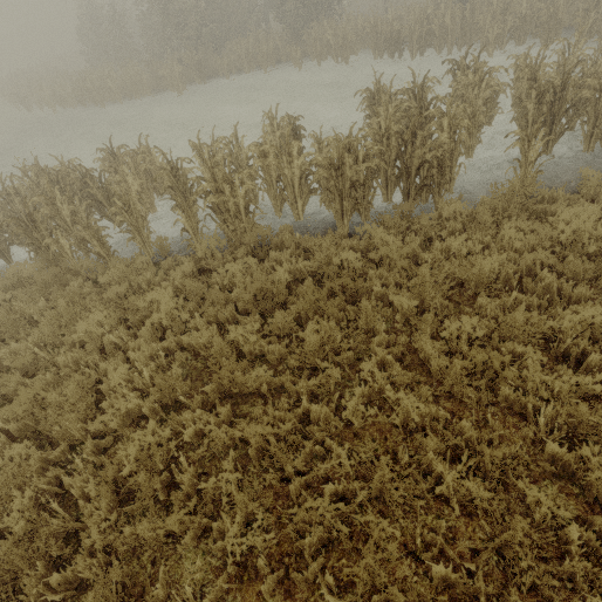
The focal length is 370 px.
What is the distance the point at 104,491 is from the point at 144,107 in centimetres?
2262

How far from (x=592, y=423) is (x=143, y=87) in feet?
87.7

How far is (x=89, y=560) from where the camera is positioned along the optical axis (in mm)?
3756

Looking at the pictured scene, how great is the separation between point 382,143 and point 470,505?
6.39 metres

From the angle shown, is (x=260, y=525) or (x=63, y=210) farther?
(x=63, y=210)

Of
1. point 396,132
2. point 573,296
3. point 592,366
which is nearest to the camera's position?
point 592,366

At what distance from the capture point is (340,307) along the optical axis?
5.89 m

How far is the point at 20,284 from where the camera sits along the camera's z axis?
809 cm

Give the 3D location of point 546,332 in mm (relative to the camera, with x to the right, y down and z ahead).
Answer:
(3010, 378, 4765)

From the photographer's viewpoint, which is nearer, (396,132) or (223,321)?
(223,321)

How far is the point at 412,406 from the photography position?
4.38m

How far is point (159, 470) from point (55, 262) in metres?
6.17

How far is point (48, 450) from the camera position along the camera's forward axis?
499 cm

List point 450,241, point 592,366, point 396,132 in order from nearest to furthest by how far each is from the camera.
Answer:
point 592,366, point 450,241, point 396,132

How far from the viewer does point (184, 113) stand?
18499 millimetres

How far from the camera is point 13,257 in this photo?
10013 millimetres

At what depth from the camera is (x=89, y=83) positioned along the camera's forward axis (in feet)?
72.1

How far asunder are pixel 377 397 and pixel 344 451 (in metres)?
0.94

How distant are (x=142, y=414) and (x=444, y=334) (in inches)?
169

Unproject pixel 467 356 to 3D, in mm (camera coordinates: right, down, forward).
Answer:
(2019, 672, 4669)

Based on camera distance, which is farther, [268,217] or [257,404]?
[268,217]

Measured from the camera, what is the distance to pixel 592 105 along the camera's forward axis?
7853mm

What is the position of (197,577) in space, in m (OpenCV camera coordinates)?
(-1.01, 2.69, 3.67)
